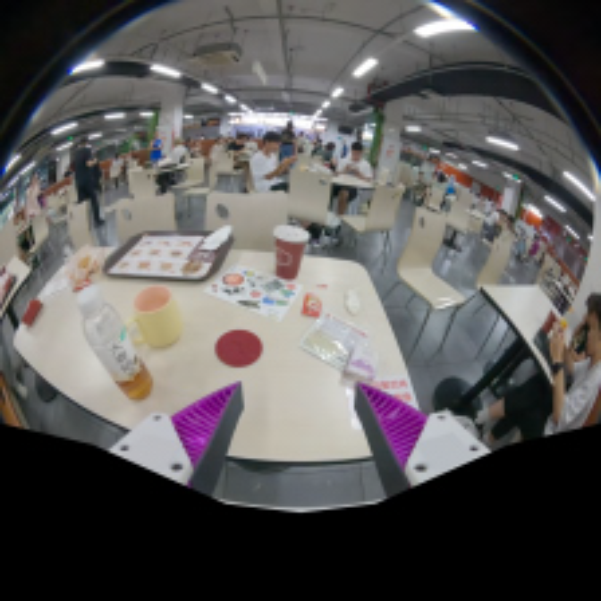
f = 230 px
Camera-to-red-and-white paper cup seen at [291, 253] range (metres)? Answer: 0.579 m
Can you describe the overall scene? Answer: A two-fingered gripper with purple ridged pads reaches over a table in a large, busy dining hall. The table holds a tray, a mug, a bottle, a lidded cup, a round coaster-like disc and some papers and packets. People sit among rows of tables and chairs under long ceiling lights.
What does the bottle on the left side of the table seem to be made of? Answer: It seems to be made of clear plastic.
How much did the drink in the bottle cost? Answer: Can't tell from the photo.
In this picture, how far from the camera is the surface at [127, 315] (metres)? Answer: 0.441 m
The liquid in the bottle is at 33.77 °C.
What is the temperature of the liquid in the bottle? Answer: The liquid in the bottle is at 33.77 °C.
